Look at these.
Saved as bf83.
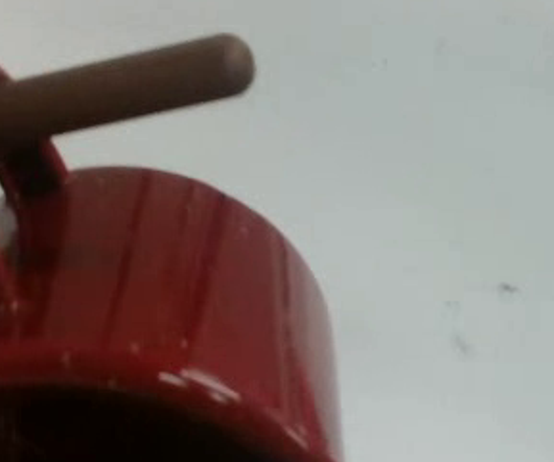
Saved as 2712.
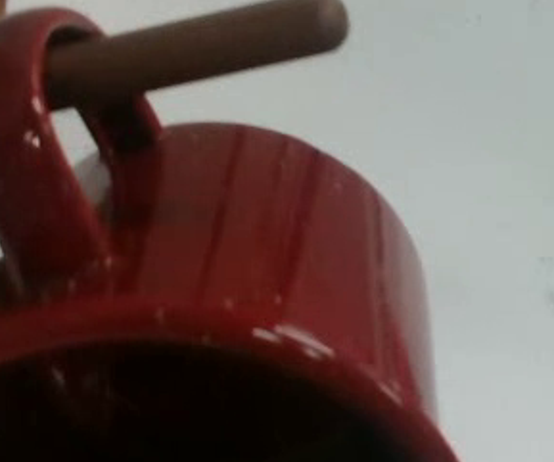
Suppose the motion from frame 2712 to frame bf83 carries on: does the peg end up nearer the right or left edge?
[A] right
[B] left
[B] left
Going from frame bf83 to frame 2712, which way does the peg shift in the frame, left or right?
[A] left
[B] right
[B] right
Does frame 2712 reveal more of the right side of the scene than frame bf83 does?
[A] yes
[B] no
[B] no
